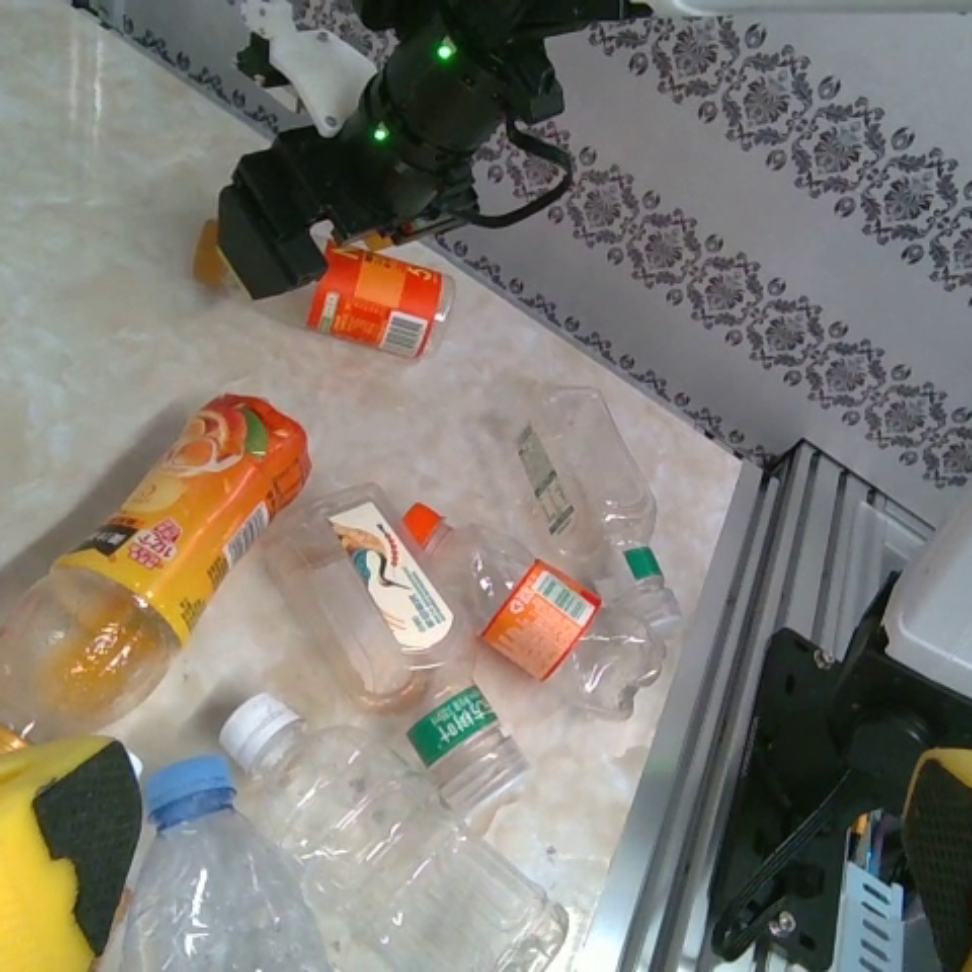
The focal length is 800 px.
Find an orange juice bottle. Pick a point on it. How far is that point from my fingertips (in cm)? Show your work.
Where the fingertips would meet: pixel (521, 783), depth: about 9.4 cm
Orange juice bottle: pixel (86, 646), depth: about 30.8 cm
Ahead = object depth - fingertip depth = 30.8 - 9.4 = 21.4 cm
Right of the fingertips: about -16.8 cm
Down from the fingertips: about 2.6 cm
Straight-line distance = sqrt(ahead^2 + right^2 + down^2) = sqrt(21.4^2 + (-16.8)^2 + 2.6^2) = 27.3 cm
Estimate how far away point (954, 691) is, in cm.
35.4
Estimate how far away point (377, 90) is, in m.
0.360
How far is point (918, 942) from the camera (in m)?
0.445
